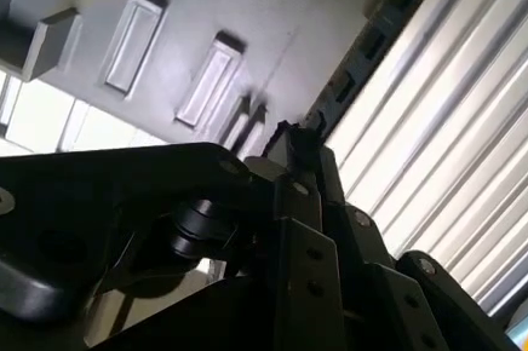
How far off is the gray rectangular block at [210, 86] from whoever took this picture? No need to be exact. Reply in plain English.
Close to 27 cm.
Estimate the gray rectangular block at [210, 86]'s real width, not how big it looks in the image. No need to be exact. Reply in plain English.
Just about 2 cm.
